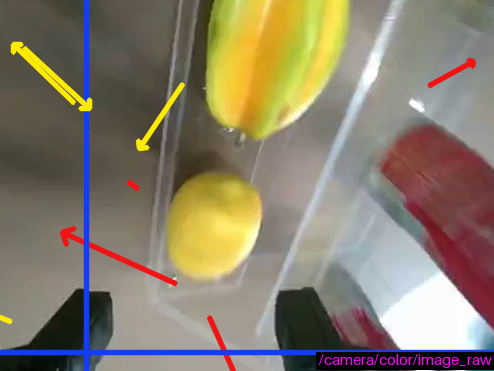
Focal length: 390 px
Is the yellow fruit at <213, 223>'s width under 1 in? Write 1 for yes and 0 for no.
0

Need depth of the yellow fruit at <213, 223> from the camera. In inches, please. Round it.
10

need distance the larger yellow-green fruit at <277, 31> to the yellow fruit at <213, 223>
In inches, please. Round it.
5

